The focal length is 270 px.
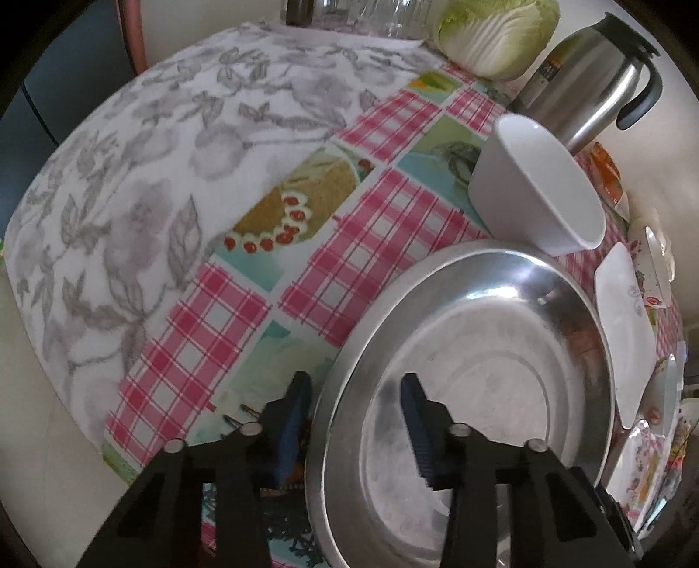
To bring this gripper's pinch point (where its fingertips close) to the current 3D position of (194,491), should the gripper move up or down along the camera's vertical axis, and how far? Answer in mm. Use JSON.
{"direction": "down", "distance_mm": 20}

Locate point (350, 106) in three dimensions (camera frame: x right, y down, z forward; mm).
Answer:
(-4, -173, 183)

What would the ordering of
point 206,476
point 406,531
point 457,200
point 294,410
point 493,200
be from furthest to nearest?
point 457,200 → point 493,200 → point 406,531 → point 294,410 → point 206,476

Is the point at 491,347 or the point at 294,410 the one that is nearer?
the point at 294,410

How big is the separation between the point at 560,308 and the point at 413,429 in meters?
0.15

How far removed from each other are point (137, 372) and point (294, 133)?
190mm

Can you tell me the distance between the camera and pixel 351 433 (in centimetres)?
11.0

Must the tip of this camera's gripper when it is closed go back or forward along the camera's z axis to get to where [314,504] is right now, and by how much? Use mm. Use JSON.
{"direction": "back", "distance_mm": 47}

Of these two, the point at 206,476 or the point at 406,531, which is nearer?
the point at 206,476

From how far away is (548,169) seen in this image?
162 mm

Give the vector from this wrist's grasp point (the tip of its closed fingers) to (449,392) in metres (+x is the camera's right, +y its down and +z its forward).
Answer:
(0.054, 0.013, 0.010)

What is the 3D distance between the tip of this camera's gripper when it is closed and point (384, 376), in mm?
16

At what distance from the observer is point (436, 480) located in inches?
2.57

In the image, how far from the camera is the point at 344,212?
0.511ft

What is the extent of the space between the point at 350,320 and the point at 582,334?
179 millimetres

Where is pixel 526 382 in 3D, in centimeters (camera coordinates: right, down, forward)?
(11.9, 5.2, 15.2)

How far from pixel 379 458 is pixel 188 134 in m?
0.26

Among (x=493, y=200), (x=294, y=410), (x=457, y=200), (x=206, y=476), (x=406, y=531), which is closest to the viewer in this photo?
(x=206, y=476)

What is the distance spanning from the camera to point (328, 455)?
0.09 metres

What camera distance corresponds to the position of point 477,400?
0.468 feet

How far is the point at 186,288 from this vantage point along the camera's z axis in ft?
0.42

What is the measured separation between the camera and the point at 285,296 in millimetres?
137

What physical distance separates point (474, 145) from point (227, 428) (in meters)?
0.29

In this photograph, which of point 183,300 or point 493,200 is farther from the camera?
point 493,200

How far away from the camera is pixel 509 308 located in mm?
158

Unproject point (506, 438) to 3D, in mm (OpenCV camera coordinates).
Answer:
(100, 86, 140)

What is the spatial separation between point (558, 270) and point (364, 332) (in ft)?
0.47
